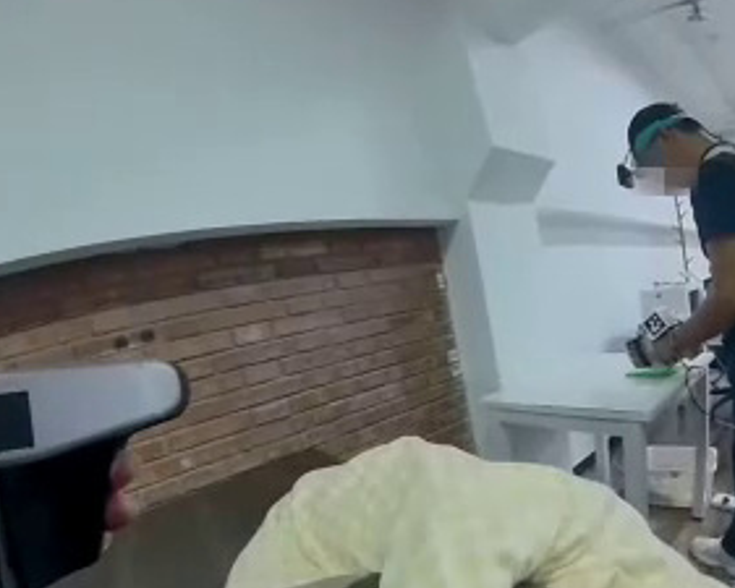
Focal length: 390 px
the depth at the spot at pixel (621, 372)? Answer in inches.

around 47.3 inches

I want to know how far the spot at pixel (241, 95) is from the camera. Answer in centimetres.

around 108.8 centimetres

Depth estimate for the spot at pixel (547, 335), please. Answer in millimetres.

around 1518 millimetres

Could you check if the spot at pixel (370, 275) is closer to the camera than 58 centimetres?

nope

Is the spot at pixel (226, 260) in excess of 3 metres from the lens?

nope

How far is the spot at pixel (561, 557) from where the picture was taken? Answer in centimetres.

around 8.5 centimetres

